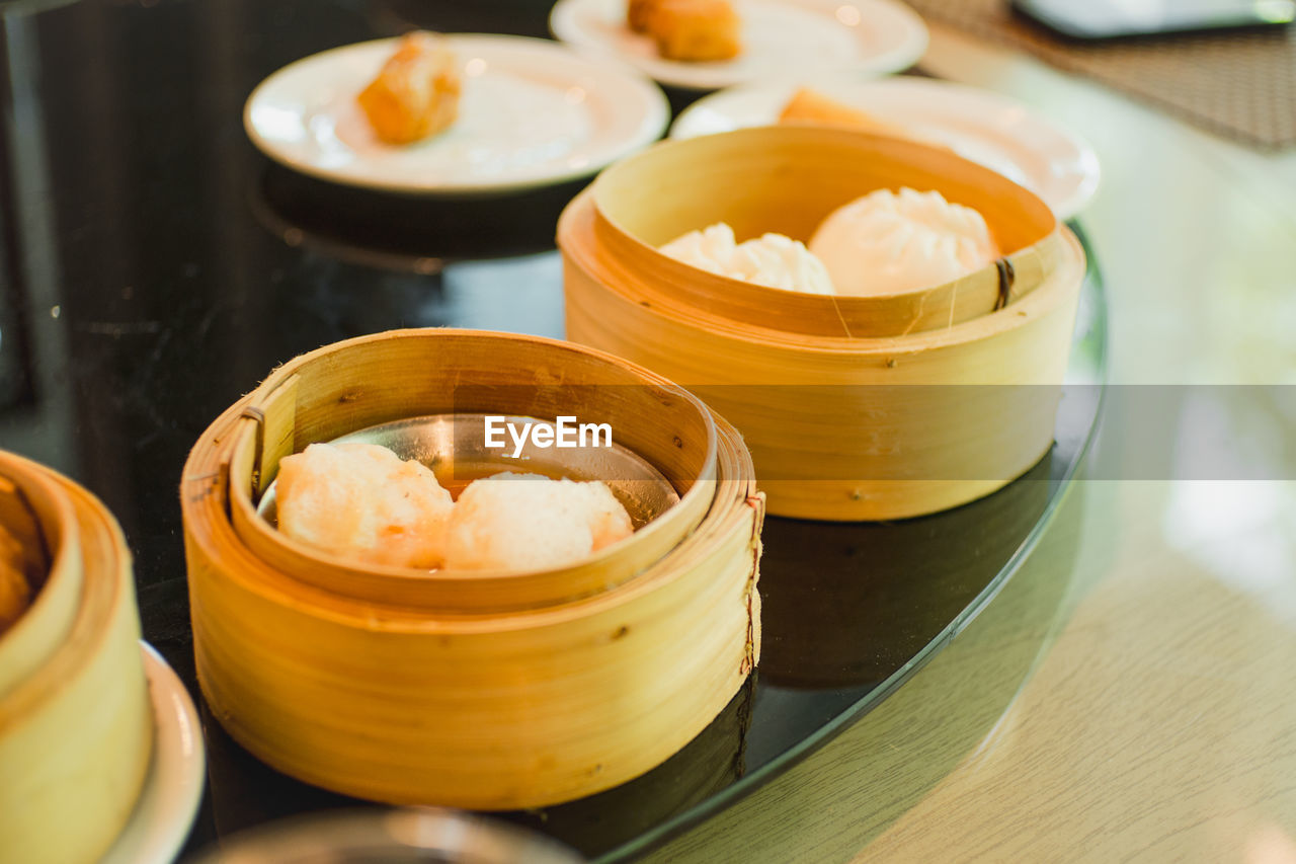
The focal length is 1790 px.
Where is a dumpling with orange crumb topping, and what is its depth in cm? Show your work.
Position in the image: (363, 504)
Endpoints: (276, 480), (444, 528)
Size in pixels = sqrt((444 - 276)**2 + (528 - 480)**2) = 175 px
Physical size ~ 4.3 cm
Depth = focal length * physical size / size in pixels = 1790 * 4.3 / 175 = 44.0 cm
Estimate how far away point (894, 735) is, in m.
0.482
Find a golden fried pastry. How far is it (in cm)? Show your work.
Position in the image: (833, 114)
Endpoints: (787, 104), (910, 135)
Size in pixels = sqrt((910 - 787)**2 + (135 - 104)**2) = 127 px
Physical size ~ 4.7 cm
Depth = focal length * physical size / size in pixels = 1790 * 4.7 / 127 = 66.2 cm
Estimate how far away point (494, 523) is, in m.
0.424
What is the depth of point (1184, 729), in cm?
49.0
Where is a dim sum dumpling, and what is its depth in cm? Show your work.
Position in the image: (901, 243)
Endpoints: (810, 249), (993, 238)
Size in pixels = sqrt((993 - 810)**2 + (249 - 238)**2) = 183 px
Physical size ~ 5.6 cm
Depth = focal length * physical size / size in pixels = 1790 * 5.6 / 183 = 54.8 cm
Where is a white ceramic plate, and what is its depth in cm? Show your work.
Position in the image: (930, 121)
Endpoints: (698, 101), (1094, 156)
Size in pixels = sqrt((1094 - 698)**2 + (156 - 101)**2) = 400 px
Physical size ~ 16.3 cm
Depth = focal length * physical size / size in pixels = 1790 * 16.3 / 400 = 72.9 cm
